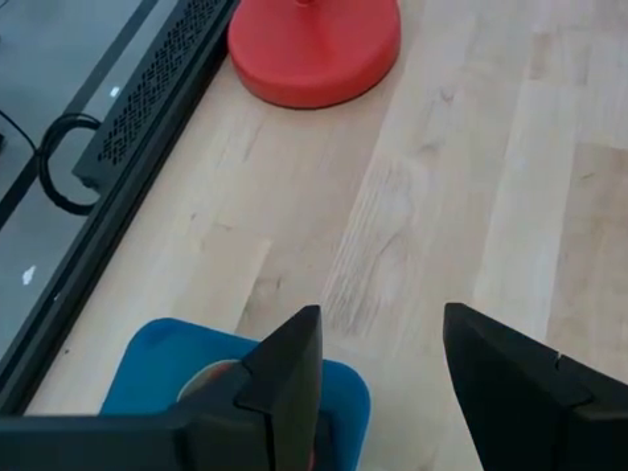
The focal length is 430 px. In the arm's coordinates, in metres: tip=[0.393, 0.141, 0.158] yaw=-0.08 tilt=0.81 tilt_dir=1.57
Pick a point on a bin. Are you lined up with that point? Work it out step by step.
Bin: pixel (165, 377)
Spot straight below the gripper: (384, 395)
Gap right in the image ≈ -0.118 m
Gap up in the image ≈ 0.006 m
Image right, in the arm's axes = (cos(yaw), sin(yaw)) = (cos(-0.08), sin(-0.08)) = (0.997, -0.080)
Image up, in the arm's axes = (-sin(yaw), cos(yaw)) = (0.080, 0.997)
Move = gap right × image right + gap up × image up = -0.118 × (0.997, -0.080) + 0.006 × (0.080, 0.997) = (-0.117, 0.015) m
Goal = tip + move = (0.393, 0.141) + (-0.117, 0.015) = (0.276, 0.156) m
Length of the move = √((-0.117)² + 0.015²) = 0.118 m
Lined up (within 0.02 m)? 0.118 ≥ 0.02, so no
